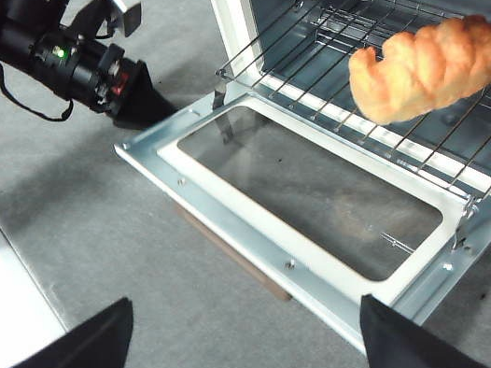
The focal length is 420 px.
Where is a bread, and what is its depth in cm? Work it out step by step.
Pixel: (433, 67)
Opposite edges: (418, 30), (444, 105)
Apparent size = √((444 − 418)² + (105 − 30)²) = 79 px
Real size ≈ 5.8 cm
Distance = focal length × real size / apparent size = 420 × 5.8 / 79 = 30.8 cm
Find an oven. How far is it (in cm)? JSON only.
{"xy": [343, 205], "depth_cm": 38.5}
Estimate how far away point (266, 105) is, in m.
0.439
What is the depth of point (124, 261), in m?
0.402
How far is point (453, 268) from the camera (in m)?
0.296
